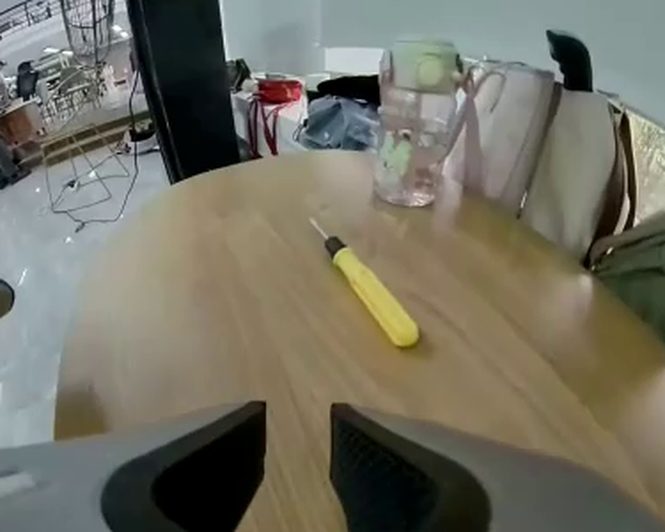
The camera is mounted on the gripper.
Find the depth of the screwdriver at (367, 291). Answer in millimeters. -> 197 millimeters.
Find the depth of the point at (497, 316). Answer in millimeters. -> 202 millimeters.
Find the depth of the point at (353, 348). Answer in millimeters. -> 176 millimeters.
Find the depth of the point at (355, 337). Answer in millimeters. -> 183 millimeters.
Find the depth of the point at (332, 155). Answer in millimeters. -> 437 millimeters.
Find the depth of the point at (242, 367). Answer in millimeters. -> 160 millimeters.
